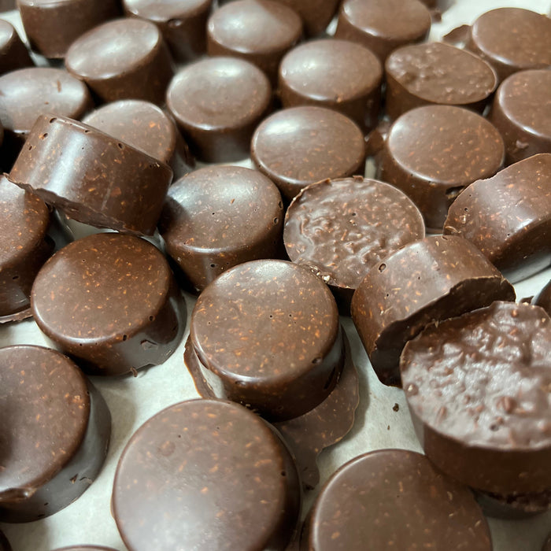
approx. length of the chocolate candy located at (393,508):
28 mm
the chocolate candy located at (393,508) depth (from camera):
129 mm
